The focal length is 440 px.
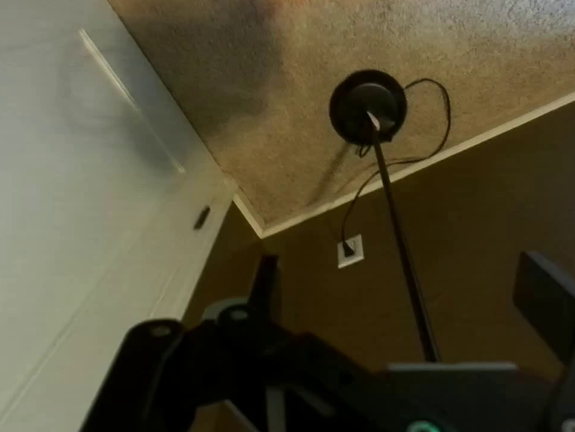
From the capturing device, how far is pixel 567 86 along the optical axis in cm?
109.6

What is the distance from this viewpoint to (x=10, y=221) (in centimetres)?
61.7

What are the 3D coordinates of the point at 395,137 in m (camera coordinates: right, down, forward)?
(0.301, -0.220, 1.210)

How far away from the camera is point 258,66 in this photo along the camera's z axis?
114.6cm

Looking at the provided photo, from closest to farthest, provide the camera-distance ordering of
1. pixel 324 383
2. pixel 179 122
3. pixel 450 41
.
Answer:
pixel 324 383
pixel 450 41
pixel 179 122

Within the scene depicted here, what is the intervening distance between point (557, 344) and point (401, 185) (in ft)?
3.613

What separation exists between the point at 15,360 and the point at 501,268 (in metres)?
0.748

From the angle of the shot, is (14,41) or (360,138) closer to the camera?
(14,41)

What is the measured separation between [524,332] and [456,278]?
0.589 feet

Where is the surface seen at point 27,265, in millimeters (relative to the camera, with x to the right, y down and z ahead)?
(-348, 67, 617)

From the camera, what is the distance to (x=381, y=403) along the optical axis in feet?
0.245

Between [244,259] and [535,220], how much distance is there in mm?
728

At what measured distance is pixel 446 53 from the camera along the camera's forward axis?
108.1 centimetres

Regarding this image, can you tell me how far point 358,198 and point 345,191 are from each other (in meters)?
0.069

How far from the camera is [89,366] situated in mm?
641

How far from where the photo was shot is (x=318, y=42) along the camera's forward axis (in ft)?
3.599

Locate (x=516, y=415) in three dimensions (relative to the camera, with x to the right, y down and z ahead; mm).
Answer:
(44, 38, 80)

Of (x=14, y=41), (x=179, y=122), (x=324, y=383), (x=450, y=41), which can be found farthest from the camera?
(x=179, y=122)

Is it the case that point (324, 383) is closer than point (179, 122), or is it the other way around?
point (324, 383)

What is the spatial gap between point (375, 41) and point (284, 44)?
9.01 inches

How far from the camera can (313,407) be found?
8.4 cm

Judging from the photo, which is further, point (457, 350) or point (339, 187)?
point (339, 187)

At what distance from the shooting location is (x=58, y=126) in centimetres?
77.9
